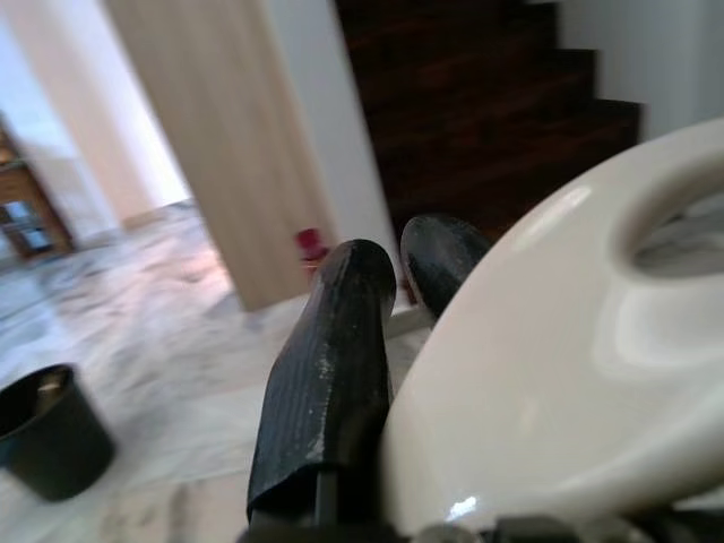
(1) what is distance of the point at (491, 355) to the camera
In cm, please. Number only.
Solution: 8.1
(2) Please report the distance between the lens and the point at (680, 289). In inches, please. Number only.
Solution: 2.6
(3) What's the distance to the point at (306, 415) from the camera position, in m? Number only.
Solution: 0.104
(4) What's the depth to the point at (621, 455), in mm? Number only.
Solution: 62
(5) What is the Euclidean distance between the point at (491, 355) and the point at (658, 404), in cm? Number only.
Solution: 2.6
